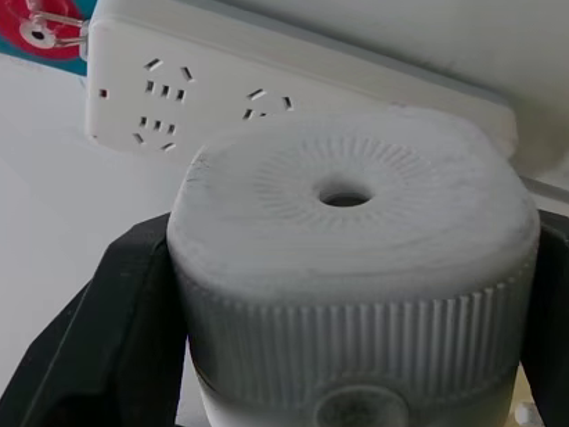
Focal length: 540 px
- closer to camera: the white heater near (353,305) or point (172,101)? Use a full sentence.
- Between point (172,101) and the white heater near (353,305), the nearer to the camera turns out to be the white heater near (353,305).
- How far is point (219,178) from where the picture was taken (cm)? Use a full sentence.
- Along the camera's viewing axis, point (219,178) is 9.2 cm out.
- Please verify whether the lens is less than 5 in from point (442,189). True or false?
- True.
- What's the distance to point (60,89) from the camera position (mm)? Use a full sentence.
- In camera coordinates, point (60,89) has a depth of 275 mm.
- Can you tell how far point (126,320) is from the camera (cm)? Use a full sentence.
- Point (126,320) is at a depth of 6.7 cm.
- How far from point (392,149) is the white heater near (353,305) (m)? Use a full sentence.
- The Euclidean distance from the white heater near (353,305) to point (392,149) measures 0.038 m.
